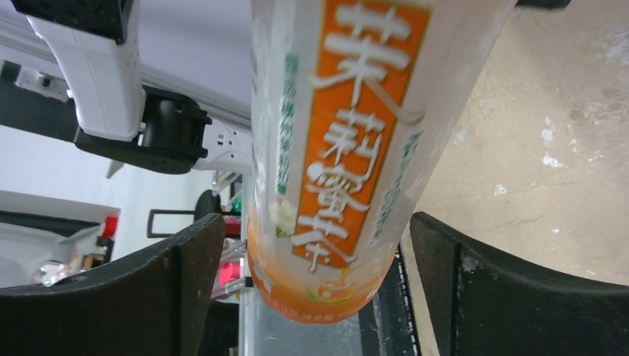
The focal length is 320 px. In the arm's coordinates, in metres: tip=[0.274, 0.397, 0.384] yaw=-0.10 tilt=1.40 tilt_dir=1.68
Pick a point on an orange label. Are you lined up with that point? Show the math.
Orange label: at (372, 33)
Spot straight below the gripper: (567, 274)
Error right in the picture ≈ 0.086 m (measured parallel to the ground, though from here the point appears left of the landing spot)
Error up in the picture ≈ 0.004 m
Picture right, in the arm's axes = (cos(yaw), sin(yaw)) = (cos(-0.10), sin(-0.10)) = (0.995, -0.100)
Picture up, in the arm's axes = (-sin(yaw), cos(yaw)) = (0.100, 0.995)
Move = error right × picture right + error up × picture up = 0.086 × (0.995, -0.100) + 0.004 × (0.100, 0.995) = (0.086, -0.005) m
New position = tip + move = (0.274, 0.397) + (0.086, -0.005) = (0.360, 0.392) m
Length of the move = √(0.086² + (-0.005)²) = 0.086 m
Lined up (within 0.02 m)? 0.086 ≥ 0.02, so no
